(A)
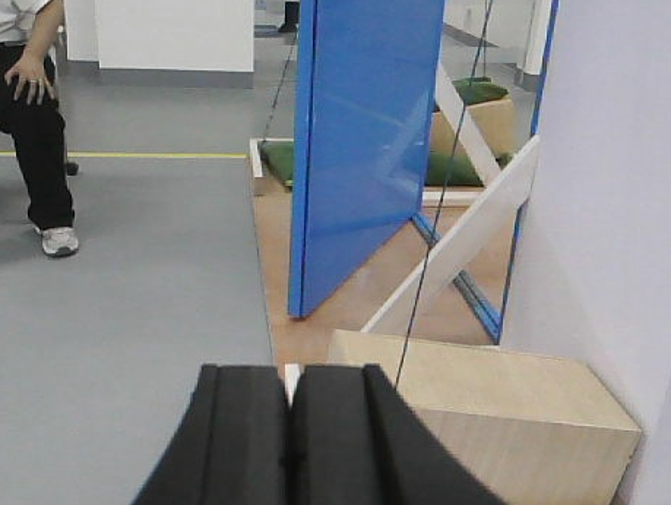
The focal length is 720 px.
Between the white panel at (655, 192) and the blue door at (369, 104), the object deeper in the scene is the blue door.
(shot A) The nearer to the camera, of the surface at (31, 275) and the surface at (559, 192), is the surface at (559, 192).
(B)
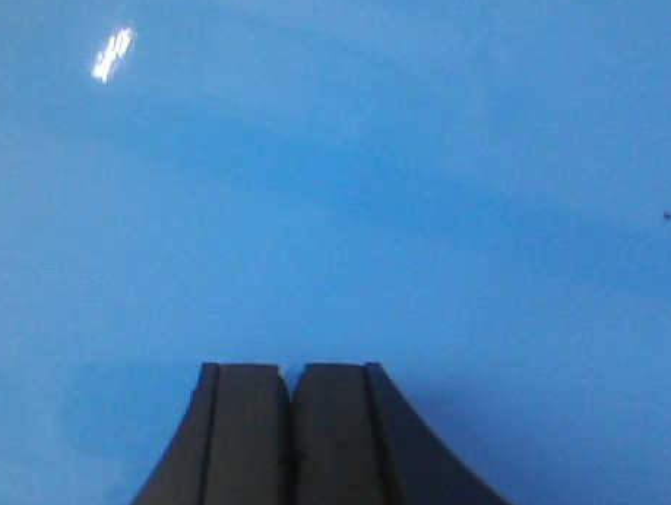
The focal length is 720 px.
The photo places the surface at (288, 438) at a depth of 0.1 m.
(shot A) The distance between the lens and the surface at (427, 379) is 1.2 m.
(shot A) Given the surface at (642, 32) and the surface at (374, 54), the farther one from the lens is the surface at (374, 54).
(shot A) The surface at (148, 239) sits 2.5 m from the camera.
